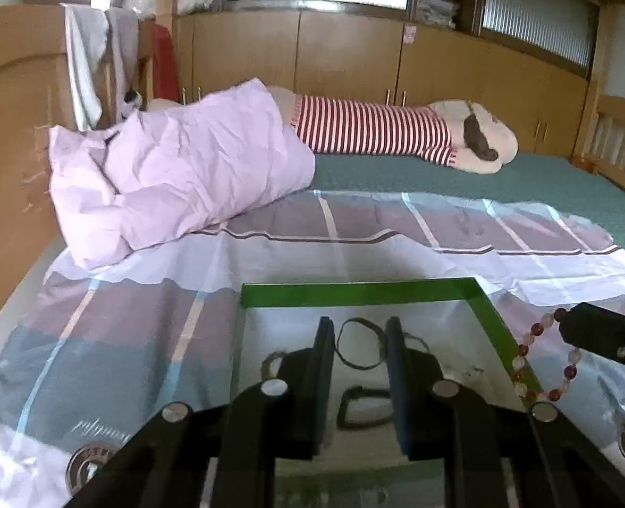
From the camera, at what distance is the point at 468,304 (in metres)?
0.367

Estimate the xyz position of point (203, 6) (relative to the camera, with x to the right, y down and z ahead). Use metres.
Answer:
(-0.431, -0.871, 0.879)

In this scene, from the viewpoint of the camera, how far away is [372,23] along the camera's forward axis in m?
0.943

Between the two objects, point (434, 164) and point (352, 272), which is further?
point (434, 164)

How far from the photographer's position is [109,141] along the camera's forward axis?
1.781 feet

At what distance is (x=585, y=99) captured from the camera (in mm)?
1071

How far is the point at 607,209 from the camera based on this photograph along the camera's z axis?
2.491 ft

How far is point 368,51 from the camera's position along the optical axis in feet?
3.288

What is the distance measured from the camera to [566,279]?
18.06 inches

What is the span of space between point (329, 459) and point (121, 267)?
1.371 feet

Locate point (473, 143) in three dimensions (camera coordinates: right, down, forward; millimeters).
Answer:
(495, -347, 891)

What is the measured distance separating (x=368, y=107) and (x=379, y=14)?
0.436 m

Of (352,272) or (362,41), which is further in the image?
(362,41)

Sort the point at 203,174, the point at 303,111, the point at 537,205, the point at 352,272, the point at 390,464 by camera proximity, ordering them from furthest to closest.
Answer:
1. the point at 303,111
2. the point at 537,205
3. the point at 203,174
4. the point at 352,272
5. the point at 390,464

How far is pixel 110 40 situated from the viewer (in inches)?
20.88

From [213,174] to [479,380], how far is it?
0.514m

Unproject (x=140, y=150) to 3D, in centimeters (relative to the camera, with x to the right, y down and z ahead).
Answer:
(-32.0, -18.1, 51.5)

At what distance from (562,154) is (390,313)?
5.136ft

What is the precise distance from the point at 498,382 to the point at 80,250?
602mm

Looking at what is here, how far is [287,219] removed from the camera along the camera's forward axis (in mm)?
607

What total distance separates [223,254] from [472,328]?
37.5 cm

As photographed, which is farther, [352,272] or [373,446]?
[352,272]

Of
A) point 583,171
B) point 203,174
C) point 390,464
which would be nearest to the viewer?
point 390,464
